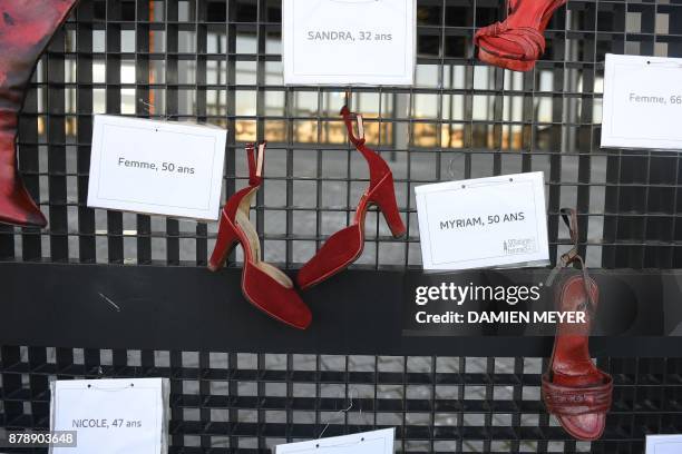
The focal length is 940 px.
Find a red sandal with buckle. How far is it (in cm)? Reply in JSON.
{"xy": [573, 352], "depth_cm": 147.6}
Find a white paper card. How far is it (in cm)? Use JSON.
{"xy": [156, 167], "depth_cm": 147.0}
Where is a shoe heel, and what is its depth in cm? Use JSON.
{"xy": [389, 206], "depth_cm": 144.1}
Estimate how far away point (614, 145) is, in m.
1.466
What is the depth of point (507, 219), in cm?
147.2
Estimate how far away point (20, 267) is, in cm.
149.1
